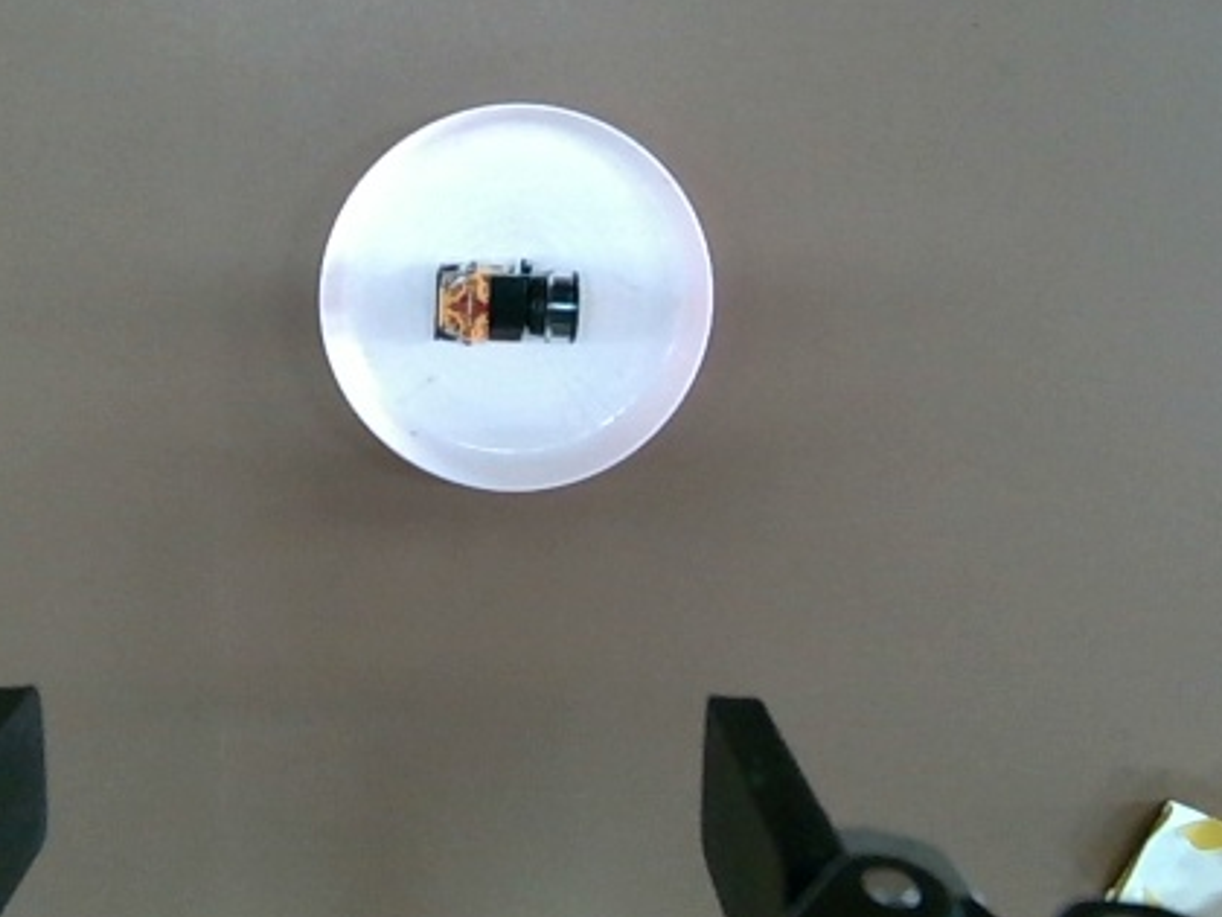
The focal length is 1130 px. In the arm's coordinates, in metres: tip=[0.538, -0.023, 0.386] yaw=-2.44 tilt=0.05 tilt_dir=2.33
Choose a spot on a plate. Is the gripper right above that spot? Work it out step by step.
Plate: at (493, 190)
Going straight down, the gripper lands at: (425, 307)
Error right in the picture ≈ 0.033 m
Error up in the picture ≈ 0.056 m
Picture right, in the arm's axes = (cos(yaw), sin(yaw)) = (cos(-2.44), sin(-2.44)) = (-0.764, -0.645)
Picture up, in the arm's axes = (-sin(yaw), cos(yaw)) = (0.645, -0.764)
Move = error right × picture right + error up × picture up = 0.033 × (-0.764, -0.645) + 0.056 × (0.645, -0.764) = (0.011, -0.064) m
Goal = tip + move = (0.538, -0.023) + (0.011, -0.064) = (0.549, -0.087) m
Distance to move = √(0.011² + (-0.064)²) = 0.065 m
Lined up (within 0.02 m)? 0.065 ≥ 0.02, so no
